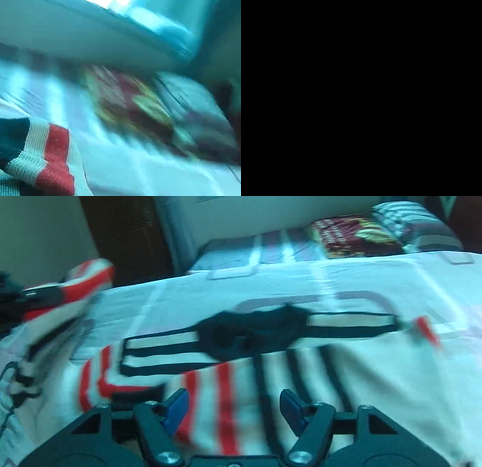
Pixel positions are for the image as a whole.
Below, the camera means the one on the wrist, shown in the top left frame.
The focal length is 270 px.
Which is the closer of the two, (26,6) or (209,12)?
(26,6)

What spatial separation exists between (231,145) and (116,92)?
83.3 cm

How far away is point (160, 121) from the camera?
1.461m

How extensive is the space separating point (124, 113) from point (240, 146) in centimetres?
101.5

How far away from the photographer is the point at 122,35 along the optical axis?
201.5 cm

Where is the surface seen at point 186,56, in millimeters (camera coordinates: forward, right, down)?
(2159, 544, -356)

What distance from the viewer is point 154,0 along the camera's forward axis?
2.204 metres

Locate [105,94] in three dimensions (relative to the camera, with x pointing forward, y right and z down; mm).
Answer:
(1406, -79, -18)

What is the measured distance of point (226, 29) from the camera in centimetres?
211.6

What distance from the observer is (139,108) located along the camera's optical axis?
1.427m

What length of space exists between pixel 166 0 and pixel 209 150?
4.417 feet

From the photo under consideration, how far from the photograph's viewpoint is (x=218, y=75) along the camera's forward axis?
7.515 feet

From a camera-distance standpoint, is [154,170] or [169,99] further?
[169,99]

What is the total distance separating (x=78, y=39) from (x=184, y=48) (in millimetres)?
977

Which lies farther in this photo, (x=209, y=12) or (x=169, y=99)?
(x=209, y=12)

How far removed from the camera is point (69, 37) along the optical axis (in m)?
1.889

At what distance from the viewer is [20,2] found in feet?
5.506
